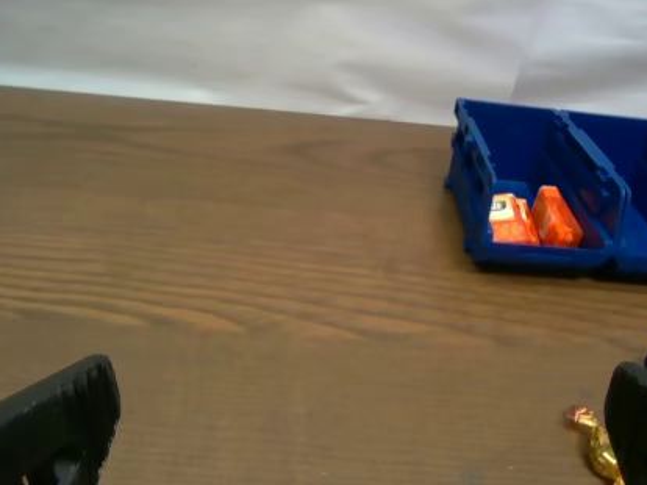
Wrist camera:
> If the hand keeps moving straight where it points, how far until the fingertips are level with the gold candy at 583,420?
Around 13.6 centimeters forward.
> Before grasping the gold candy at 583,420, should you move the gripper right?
yep
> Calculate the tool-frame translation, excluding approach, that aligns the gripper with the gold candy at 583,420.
The gripper should go 12.2 centimeters right and 16.0 centimeters down.
